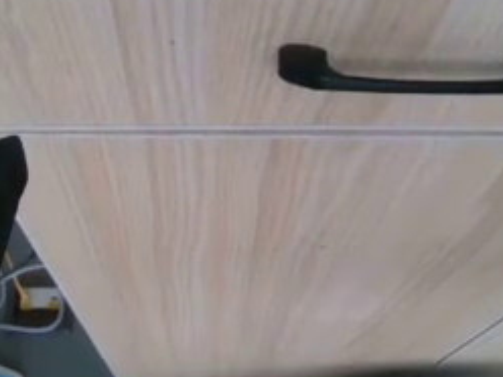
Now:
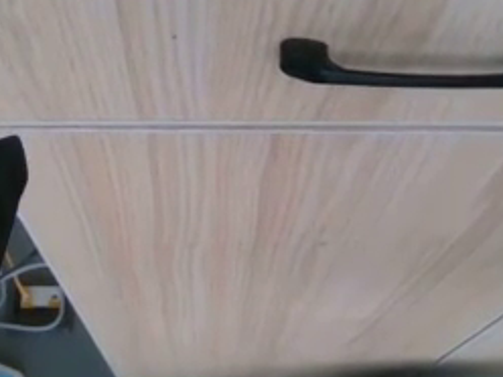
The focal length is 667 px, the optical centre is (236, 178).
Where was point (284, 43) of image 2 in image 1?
[283, 49]
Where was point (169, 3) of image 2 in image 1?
[167, 9]
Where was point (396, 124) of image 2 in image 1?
[396, 129]
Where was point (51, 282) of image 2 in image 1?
[50, 284]
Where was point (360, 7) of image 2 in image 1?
[359, 13]
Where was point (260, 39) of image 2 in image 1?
[259, 45]
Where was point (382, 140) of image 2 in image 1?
[381, 145]
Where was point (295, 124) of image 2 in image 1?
[294, 129]
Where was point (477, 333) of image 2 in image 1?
[477, 335]
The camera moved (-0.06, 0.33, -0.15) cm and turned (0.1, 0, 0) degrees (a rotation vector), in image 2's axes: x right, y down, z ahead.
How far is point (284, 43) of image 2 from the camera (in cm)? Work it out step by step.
In image 1: (283, 49)
Lens distortion: small
Without the rotation = (283, 49) rotated by (-0.1, 0, 0) degrees = (283, 50)
Parallax in y = 50 - 43 = 7 px, too small to triangulate
Depth ≈ 27.6 cm
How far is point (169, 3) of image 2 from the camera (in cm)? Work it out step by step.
In image 1: (167, 9)
Lens distortion: small
Without the rotation = (167, 9) rotated by (-0.1, 0, 0) degrees = (167, 10)
Parallax in y = 10 - 3 = 7 px, too small to triangulate
Depth ≈ 25.6 cm
